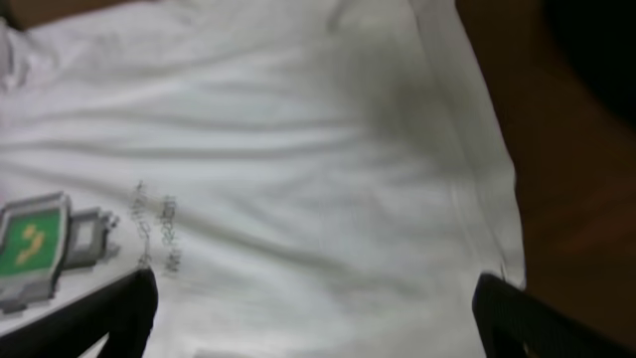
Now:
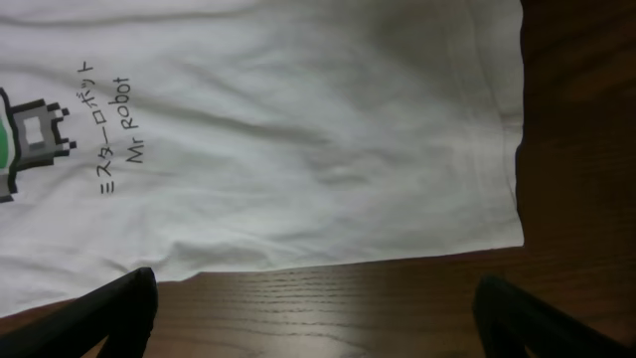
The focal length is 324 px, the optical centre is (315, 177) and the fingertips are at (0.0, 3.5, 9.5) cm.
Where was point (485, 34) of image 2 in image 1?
[485, 189]
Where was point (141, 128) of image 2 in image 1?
[181, 241]
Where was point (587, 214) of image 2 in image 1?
out of view
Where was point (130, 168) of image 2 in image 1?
[166, 276]
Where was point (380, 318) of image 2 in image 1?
out of view
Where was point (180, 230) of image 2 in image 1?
[203, 340]
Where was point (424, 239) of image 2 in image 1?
out of view
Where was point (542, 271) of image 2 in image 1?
out of view
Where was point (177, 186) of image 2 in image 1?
[206, 298]
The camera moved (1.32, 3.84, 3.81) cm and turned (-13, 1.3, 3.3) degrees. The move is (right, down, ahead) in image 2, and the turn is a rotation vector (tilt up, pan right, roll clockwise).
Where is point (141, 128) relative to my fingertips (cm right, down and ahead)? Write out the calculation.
Same point in image 1: (181, 241)
Lens distortion: small
Corrected for the turn = (181, 241) rotated by (13, -1.3, -3.3) degrees = (177, 175)
Disparity in y = 175 − 128 = 47 px
Pixels from centre = 175 − 177 = -2 px
Depth = (focal length × move down − pixels from centre × move ahead) ÷ disparity = (324 × 3.84 − (-2) × 3.81) ÷ 47 = (1244.16 − (-7.62)) ÷ 47 = 1251.78 ÷ 47 = 26.6 cm
Right of the camera = (x − centre x) × depth ÷ focal length = (141 − 315) × 26.6 ÷ 324 = -14.3 cm
Down from the camera = (y − centre y) × depth ÷ focal length = (128 − 177) × 26.6 ÷ 324 = -4.0 cm
Offset = (right, down, depth) − fingertips = (-14.3, -4.0, 26.6) − (0.0, 3.5, 9.5) = (-14.3, -7.5, 17.1) cm
Between the fingers? no
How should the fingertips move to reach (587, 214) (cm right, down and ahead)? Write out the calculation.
Same point in image 1: out of view, so can't triangulate
Depth by eye ≈ 22.5 cm
Right of the camera ≈ 19.2 cm
Down from the camera ≈ 2.6 cm
Offset = (right, down, depth) − fingertips = (19.2, 2.6, 22.5) − (0.0, 3.5, 9.5) = (19.2, -0.9, 13.0) cm
Between the fingers? no
